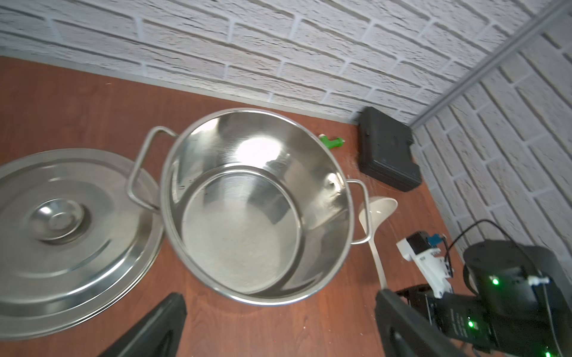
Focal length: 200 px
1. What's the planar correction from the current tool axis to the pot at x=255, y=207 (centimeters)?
Left 5.7cm and down 14.5cm.
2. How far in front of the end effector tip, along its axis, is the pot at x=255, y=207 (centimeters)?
Approx. 29.0cm.
